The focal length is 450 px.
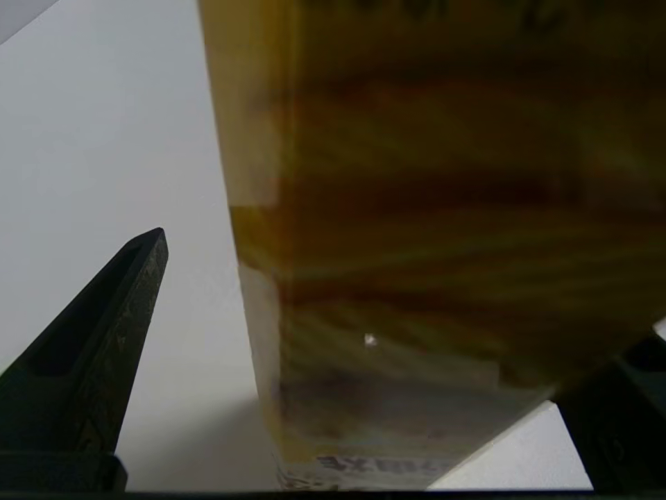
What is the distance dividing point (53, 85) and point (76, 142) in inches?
2.86

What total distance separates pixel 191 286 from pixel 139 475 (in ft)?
0.318

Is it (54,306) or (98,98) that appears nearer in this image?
(54,306)

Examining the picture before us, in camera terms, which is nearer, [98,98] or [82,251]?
[82,251]

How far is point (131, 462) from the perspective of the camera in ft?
0.613

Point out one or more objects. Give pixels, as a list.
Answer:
- box (439, 244)

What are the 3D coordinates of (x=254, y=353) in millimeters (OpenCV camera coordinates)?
(-41, 53, 228)

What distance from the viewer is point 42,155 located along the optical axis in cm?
28.2

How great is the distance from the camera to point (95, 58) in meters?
0.354

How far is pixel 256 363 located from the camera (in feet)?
0.737

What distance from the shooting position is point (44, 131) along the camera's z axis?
294 mm

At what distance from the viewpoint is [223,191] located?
29.0 cm

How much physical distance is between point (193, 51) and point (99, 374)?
375 millimetres

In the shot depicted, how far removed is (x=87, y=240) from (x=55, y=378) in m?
0.208

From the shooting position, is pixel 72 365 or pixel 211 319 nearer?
pixel 72 365

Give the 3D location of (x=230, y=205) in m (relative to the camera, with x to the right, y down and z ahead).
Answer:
(-0.066, -0.028, 0.284)

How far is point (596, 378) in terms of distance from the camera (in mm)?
84

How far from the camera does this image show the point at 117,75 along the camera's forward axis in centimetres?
34.5
